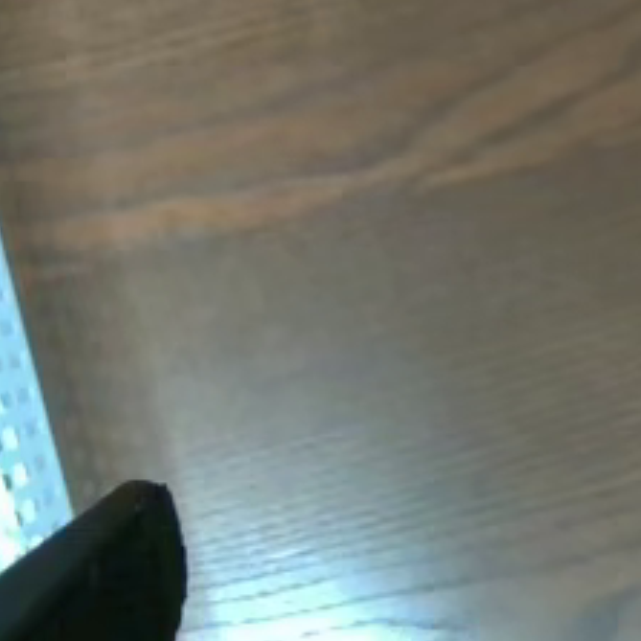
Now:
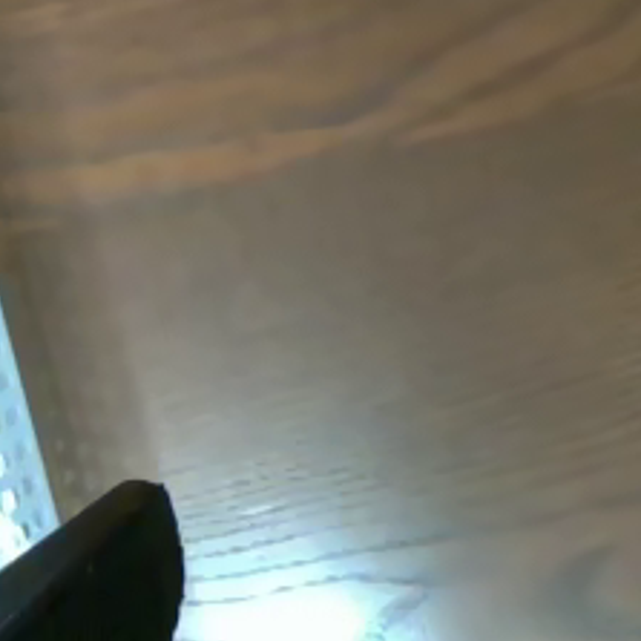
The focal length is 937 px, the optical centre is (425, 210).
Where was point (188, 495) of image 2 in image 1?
[215, 539]
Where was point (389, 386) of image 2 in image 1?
[413, 428]
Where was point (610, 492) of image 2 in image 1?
[635, 534]
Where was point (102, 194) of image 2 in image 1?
[129, 240]
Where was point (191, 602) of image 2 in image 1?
out of view
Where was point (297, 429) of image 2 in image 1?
[322, 472]
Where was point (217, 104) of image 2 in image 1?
[241, 151]
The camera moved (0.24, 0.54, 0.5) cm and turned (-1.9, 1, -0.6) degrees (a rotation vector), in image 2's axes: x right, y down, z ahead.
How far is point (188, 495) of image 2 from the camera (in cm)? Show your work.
Match in image 1: (215, 539)
Lens distortion: small
Corrected for the turn = (215, 539) rotated by (1.9, -1, 0.6) degrees = (197, 503)
Parallax in x = 197 - 188 = 9 px, too small to triangulate
Estimated depth: about 38.0 cm
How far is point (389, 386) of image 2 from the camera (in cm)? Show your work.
Match in image 1: (413, 428)
Lens distortion: small
Corrected for the turn = (413, 428) rotated by (1.9, -1, 0.6) degrees = (395, 395)
Parallax in y = 395 - 386 = 9 px, too small to triangulate
Estimated depth: about 38.3 cm
